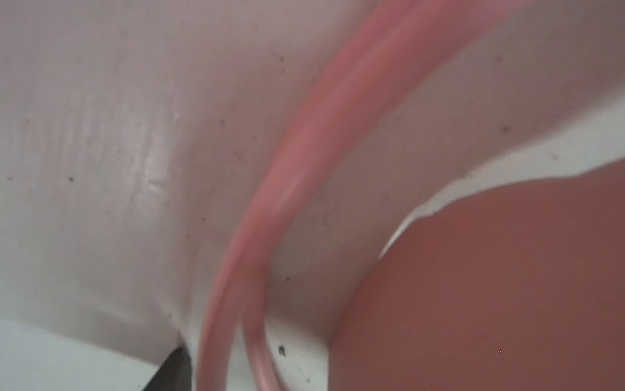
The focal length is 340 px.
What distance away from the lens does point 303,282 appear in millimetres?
86

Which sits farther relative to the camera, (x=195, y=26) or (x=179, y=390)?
(x=179, y=390)

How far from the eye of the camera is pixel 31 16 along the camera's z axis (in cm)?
5.3

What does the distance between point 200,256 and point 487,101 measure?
0.069m

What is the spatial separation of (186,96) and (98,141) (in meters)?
0.021

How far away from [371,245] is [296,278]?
20mm

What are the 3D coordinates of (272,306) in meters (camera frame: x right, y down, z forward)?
(-0.011, 0.027, 0.089)

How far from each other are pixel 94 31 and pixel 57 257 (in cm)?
5.1

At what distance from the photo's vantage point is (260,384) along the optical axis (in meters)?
0.100

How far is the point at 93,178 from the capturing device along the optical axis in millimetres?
68

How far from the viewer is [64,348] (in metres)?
0.090

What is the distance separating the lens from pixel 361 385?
72 mm

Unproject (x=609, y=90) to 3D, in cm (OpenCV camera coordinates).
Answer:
(5.5, -1.9, 7.0)

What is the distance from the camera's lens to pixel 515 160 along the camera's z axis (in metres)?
0.075

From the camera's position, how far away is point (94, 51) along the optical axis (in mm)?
57

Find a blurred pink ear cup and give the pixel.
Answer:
[552,326]

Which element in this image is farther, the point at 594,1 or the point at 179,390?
the point at 179,390
